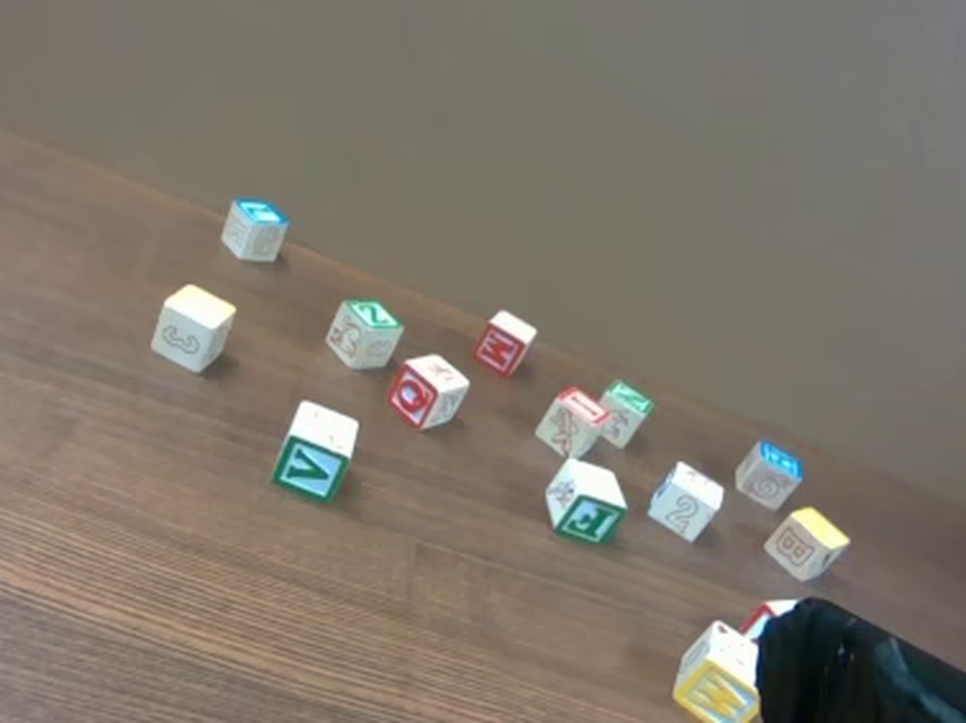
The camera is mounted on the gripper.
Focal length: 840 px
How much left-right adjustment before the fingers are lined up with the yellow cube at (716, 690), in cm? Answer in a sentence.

For the fingers to line up with the yellow cube at (716, 690), the hand should shift 14.5 cm to the right.

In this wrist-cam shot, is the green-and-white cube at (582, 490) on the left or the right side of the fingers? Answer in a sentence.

Compared with the jaws, the green-and-white cube at (582, 490) is off to the right.

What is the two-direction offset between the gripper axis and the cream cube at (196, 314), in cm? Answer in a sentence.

To center the cream cube at (196, 314) on the tool axis, the gripper moves 9.6 cm to the left and 9.8 cm down.

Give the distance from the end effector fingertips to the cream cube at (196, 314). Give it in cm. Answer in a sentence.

The separation between the fingertips and the cream cube at (196, 314) measures 34.9 cm.

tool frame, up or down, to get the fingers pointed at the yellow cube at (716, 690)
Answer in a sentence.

For pointing at the yellow cube at (716, 690), the required vertical shift in the gripper frame is down.

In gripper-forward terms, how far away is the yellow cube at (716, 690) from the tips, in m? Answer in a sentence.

The forward distance from the fingertips along the gripper's pointing direction to the yellow cube at (716, 690) is 0.188 m.

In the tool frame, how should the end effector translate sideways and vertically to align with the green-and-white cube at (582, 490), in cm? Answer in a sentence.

In the tool frame, pointing the fingers straight at the green-and-white cube at (582, 490) calls for a shift of 10.5 cm to the right and 18.5 cm down.

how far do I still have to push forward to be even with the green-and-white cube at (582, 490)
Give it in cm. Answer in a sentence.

To be level with the green-and-white cube at (582, 490), the gripper must still advance 28.9 cm.

